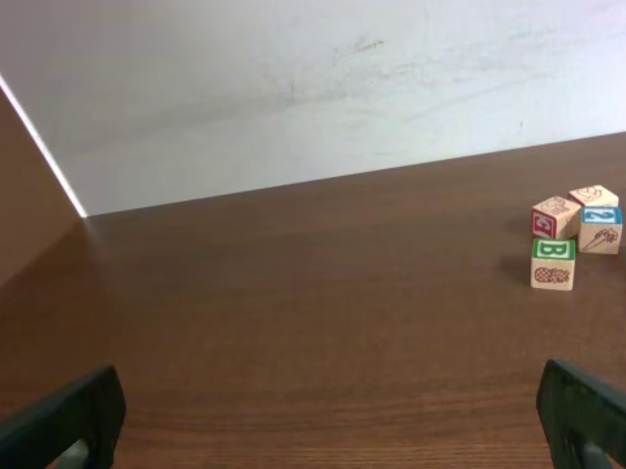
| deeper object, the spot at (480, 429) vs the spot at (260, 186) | the spot at (260, 186) |
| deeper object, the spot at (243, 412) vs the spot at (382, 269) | the spot at (382, 269) |
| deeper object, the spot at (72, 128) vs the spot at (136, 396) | the spot at (72, 128) |
